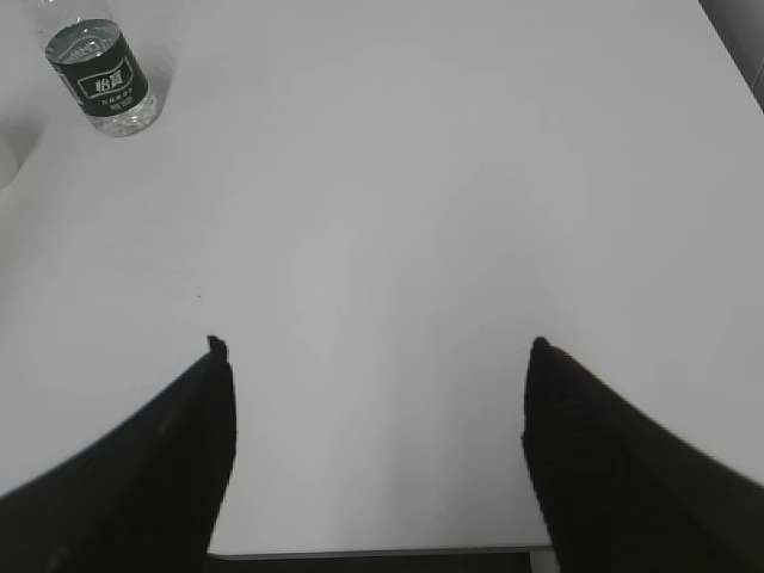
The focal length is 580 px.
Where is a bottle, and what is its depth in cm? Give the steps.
Location: (80, 36)
Endpoints: (60, 79), (127, 44)
Size in pixels = √((127 - 60)² + (79 - 44)²) = 76 px
Actual size ≈ 5.8 cm
Distance from the camera = focal length · actual size / size in pixels = 580 · 5.8 / 76 = 44.3 cm
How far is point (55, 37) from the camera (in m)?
0.445
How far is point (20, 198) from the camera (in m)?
0.483
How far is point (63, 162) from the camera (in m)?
0.502
